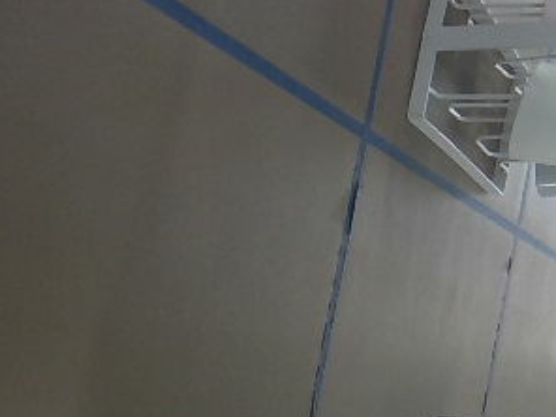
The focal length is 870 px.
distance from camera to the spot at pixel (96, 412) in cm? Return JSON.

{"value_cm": 43.4}

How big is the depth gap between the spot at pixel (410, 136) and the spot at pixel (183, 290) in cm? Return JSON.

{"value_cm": 24.1}

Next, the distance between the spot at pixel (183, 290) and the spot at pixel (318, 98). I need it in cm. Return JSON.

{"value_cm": 18.1}

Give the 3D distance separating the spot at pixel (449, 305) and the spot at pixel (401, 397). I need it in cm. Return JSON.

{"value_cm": 12.2}

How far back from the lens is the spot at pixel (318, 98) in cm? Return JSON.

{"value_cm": 60.0}

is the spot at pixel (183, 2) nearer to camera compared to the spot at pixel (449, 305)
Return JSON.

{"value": true}

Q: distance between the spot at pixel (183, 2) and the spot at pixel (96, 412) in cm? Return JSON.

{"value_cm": 21.8}

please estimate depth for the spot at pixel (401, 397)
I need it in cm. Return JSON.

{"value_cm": 77.3}

